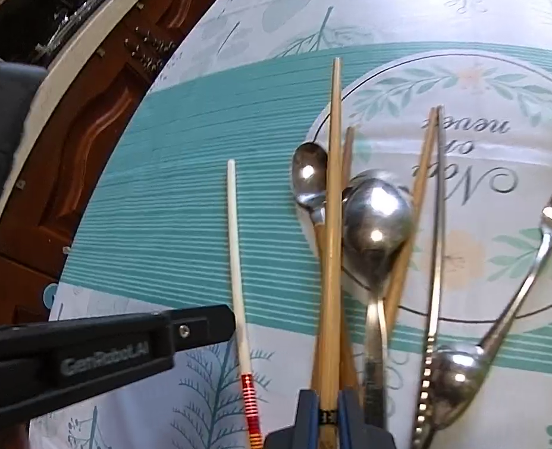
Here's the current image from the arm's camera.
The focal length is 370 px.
If I'm looking through this camera, how far away is the spot at <156, 438>? Measure in millimeters. A rough figure will do. Number only.

193

How far is the spot at <138, 320> located from the spot at <400, 356>? Measure in millimeters. A rough figure will do. Number only.

116

So which is further, the spot at <326, 356> or the spot at <400, 356>?

spot at <400, 356>

Can you tell how far the spot at <239, 292> is from the camera? Measure in millimeters. A rough figure will do. Number only.

208

Judging by depth only, is the spot at <138, 320> nearer to the viewer than the spot at <59, 385>? True or false?

False.

How far from the spot at <156, 438> is the spot at <326, 356>? Measure in millimeters. A rough figure will do. Number only.

150

Where along the depth axis is the spot at <510, 71>, counting from the camera? Measure in millimeters. A rough figure will do. Number only.

199

What distance is there between the spot at <510, 71> and the spot at <59, 385>? Measure in millimeters. A rough figure will do. Number only.

287

